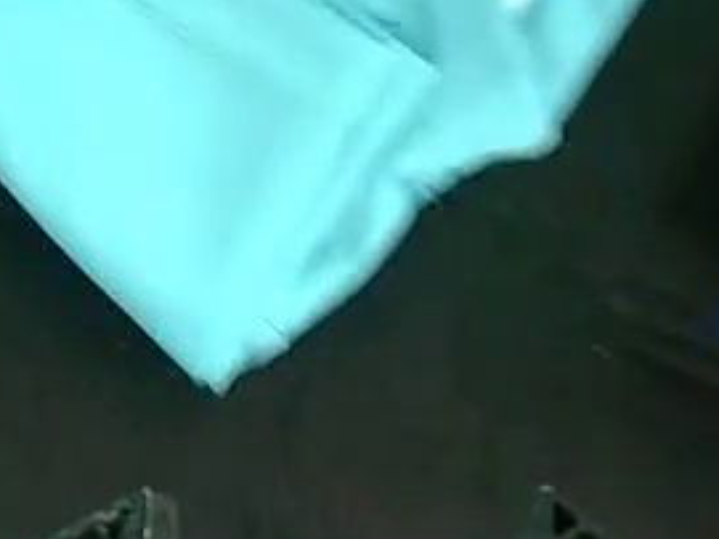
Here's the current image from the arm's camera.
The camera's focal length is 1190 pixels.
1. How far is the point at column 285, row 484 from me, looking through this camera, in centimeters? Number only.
26.2
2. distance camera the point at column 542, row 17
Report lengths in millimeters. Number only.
256
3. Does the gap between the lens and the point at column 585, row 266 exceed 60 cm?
No.
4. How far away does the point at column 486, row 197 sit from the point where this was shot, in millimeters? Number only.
261
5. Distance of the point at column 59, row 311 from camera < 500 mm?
Yes.
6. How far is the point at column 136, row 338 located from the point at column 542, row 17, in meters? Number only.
0.108
